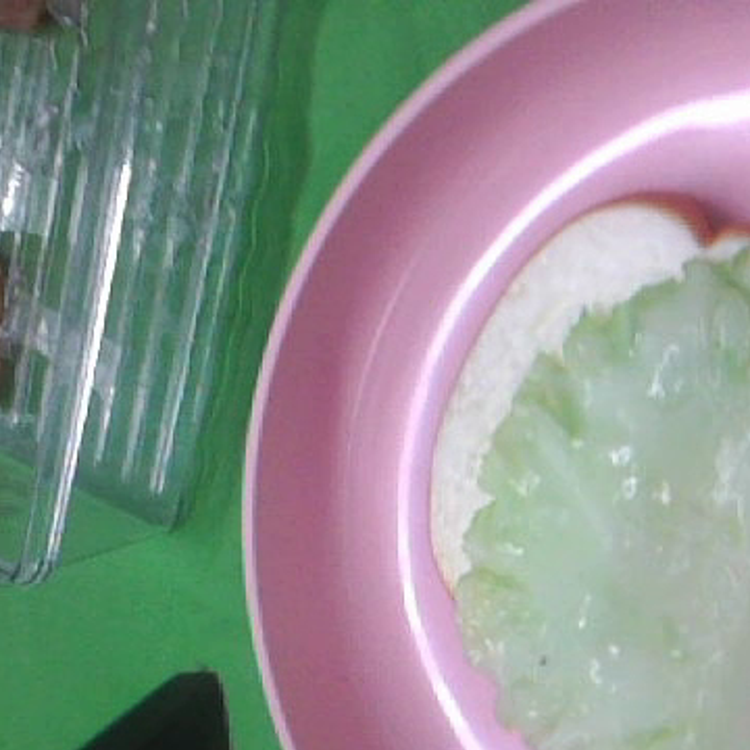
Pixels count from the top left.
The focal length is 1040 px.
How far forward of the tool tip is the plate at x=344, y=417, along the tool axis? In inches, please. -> 4.7in
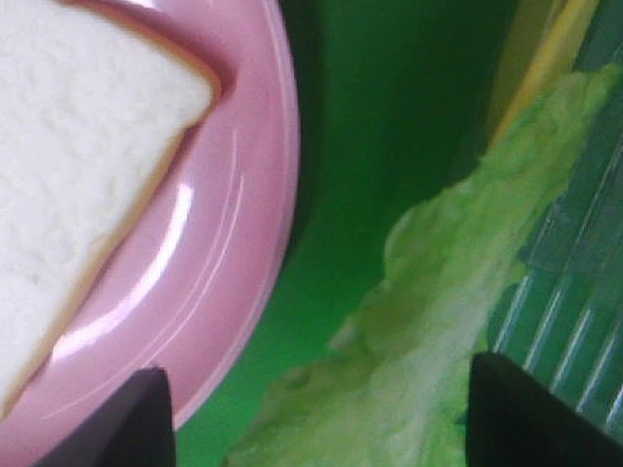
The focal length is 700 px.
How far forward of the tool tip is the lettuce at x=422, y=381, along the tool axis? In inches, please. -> 0.9in
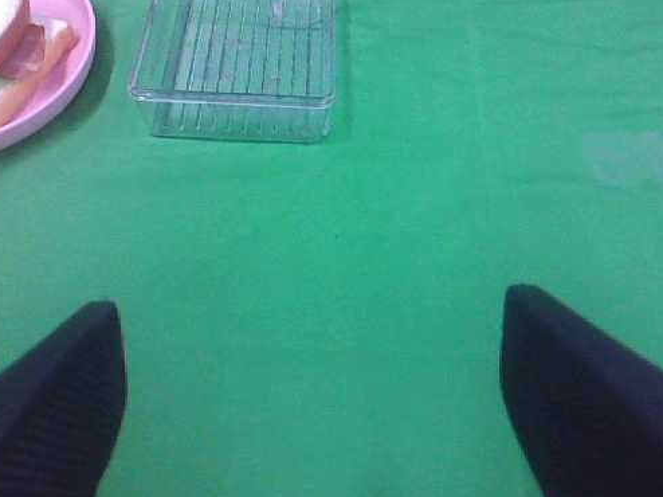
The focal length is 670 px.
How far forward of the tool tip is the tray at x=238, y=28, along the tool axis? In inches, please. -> 17.0in
